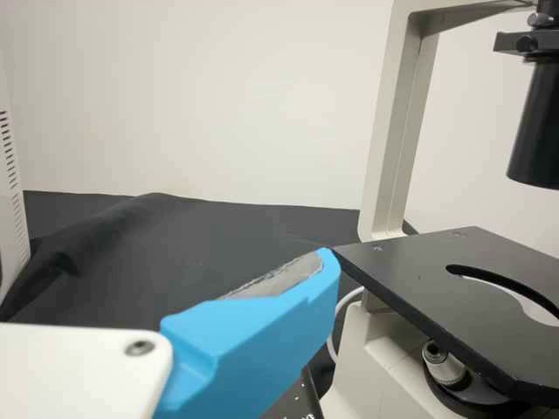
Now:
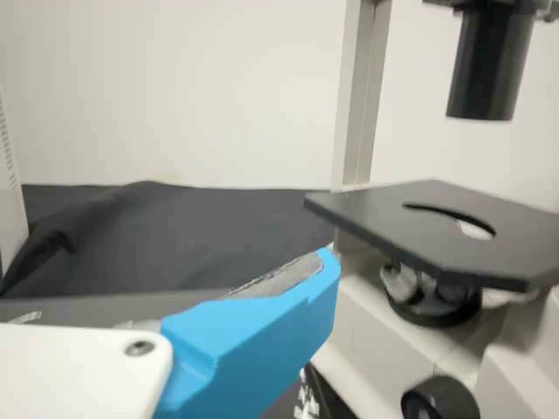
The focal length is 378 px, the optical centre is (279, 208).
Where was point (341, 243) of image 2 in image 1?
[371, 304]
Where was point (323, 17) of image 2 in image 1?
[346, 31]
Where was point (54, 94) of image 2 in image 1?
[65, 101]
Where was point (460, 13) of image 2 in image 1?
[532, 64]
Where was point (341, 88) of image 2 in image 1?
[376, 127]
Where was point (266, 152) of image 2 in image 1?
[280, 167]
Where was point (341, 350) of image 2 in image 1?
out of view
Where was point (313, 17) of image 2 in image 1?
[335, 31]
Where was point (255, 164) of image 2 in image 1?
[268, 179]
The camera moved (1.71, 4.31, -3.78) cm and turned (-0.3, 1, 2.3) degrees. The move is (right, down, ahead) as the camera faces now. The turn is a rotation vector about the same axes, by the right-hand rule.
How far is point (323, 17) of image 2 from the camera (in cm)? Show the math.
Match in image 1: (346, 31)
Lens distortion: small
Without the rotation = (346, 31) rotated by (0.3, -1, -2.3) degrees = (332, 27)
Parallax in y = 27 - 17 = 10 px
Pixels from centre = 27 - 208 = -181 px
Depth = (focal length * move down - pixels from centre * move ahead) / parallax = (378 * 4.31 - (-181) * (-3.78)) / 10 = (1629.18 - 684.18) / 10 = 945 / 10 = 94.5 cm
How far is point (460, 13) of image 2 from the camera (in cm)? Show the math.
Match in image 1: (532, 64)
Lens distortion: small
Without the rotation = (532, 64) rotated by (0.3, -1, -2.3) degrees = (517, 54)
Parallax in x = 517 - 460 = 57 px
Pixels from centre = 517 - 279 = 238 px
Depth = (focal length * move right - pixels from centre * move ahead) / parallax = (378 * 1.71 - 238 * (-3.78)) / 57 = (646.38 - (-899.64)) / 57 = 1546.02 / 57 = 27.1 cm
